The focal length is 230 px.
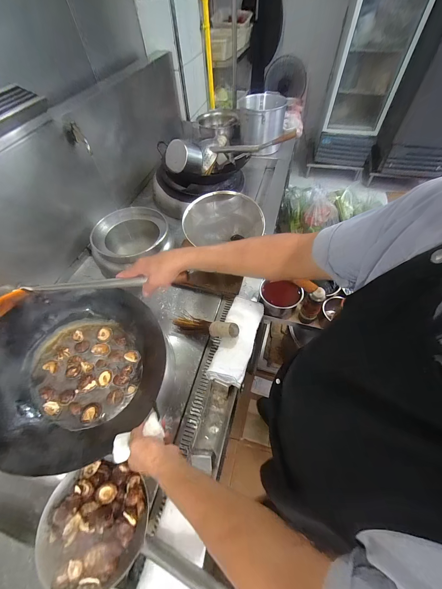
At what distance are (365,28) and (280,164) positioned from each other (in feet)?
4.381

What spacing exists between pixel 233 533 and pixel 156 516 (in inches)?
17.65

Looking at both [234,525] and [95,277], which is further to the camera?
[95,277]

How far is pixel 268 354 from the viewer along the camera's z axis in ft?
4.881

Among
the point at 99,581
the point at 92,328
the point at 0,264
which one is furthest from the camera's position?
the point at 0,264

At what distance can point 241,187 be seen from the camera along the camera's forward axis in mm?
1354

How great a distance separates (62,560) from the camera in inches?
19.41

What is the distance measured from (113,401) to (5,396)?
25.5cm

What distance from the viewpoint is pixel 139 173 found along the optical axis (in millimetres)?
1345

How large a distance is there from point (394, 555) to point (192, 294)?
902 mm

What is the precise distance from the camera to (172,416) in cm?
74.5

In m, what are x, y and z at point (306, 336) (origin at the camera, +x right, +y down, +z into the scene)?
(0.470, 0.234, 1.288)

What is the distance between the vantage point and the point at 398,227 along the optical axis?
0.892ft

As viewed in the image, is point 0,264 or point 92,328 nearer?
point 92,328

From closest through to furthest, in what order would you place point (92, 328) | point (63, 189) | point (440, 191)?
1. point (440, 191)
2. point (92, 328)
3. point (63, 189)

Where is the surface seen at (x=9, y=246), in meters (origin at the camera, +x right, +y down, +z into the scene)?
(-0.906, -0.204, 1.002)

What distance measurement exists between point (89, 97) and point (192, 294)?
2.989ft

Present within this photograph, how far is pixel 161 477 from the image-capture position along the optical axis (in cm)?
41.3

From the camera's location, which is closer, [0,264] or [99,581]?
[99,581]

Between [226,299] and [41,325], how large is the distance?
0.633 m

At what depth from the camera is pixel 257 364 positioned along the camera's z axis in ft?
4.825

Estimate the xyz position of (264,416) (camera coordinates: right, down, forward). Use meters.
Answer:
(0.262, 0.740, 1.416)

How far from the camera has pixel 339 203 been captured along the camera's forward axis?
2.074m
